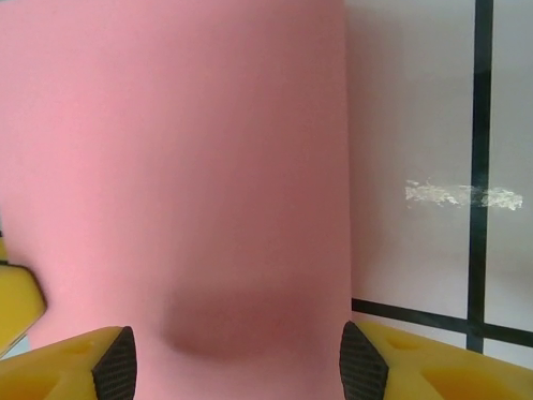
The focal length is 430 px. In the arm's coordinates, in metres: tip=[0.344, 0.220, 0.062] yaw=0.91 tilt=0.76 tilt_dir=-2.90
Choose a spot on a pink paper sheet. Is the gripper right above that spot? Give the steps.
Pink paper sheet: pixel (163, 94)
Spot straight below the gripper: (257, 336)
Error right in the image ≈ -0.014 m
Error up in the image ≈ 0.056 m
Image right, in the arm's axes = (cos(yaw), sin(yaw)) = (cos(0.91), sin(0.91)) = (0.614, 0.790)
Image up, in the arm's axes = (-sin(yaw), cos(yaw)) = (-0.790, 0.614)
Move = error right · image right + error up · image up = -0.014 · (0.614, 0.790) + 0.056 · (-0.790, 0.614) = (-0.053, 0.023) m
New position = tip + move = (0.344, 0.220) + (-0.053, 0.023) = (0.291, 0.243) m
Length of the move = √((-0.053)² + 0.023²) = 0.058 m
Lined up (within 0.02 m)? 0.058 ≥ 0.02, so no
